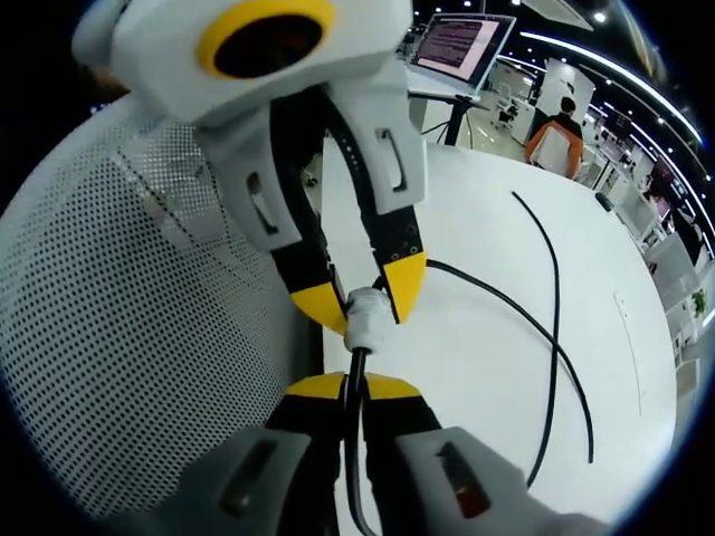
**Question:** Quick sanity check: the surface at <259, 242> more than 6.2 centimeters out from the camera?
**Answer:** yes

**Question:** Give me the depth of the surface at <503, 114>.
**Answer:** The photo places the surface at <503, 114> at a depth of 324.0 centimeters.

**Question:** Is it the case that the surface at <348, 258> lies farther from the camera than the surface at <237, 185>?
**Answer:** yes

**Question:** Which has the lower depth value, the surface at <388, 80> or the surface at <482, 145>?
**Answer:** The surface at <388, 80> and the surface at <482, 145> differ in depth, and the closer of them is the surface at <388, 80>.

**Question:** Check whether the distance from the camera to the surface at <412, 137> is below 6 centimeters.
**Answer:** no

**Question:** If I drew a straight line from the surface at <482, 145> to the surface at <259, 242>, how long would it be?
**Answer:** The surface at <482, 145> and the surface at <259, 242> sit about 341.9 centimeters from each other.

